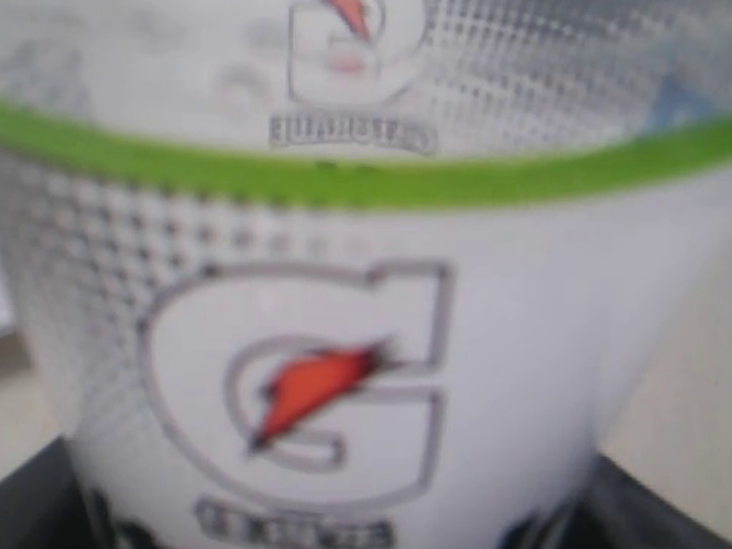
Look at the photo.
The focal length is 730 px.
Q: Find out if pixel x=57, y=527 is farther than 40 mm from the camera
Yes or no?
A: Yes
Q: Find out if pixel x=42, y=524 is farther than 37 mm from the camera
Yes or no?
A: Yes
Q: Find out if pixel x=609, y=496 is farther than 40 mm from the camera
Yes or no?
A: Yes
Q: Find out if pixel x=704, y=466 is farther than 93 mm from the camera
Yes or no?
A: Yes
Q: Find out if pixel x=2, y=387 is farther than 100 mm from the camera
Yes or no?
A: Yes
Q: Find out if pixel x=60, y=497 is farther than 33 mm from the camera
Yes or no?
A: Yes
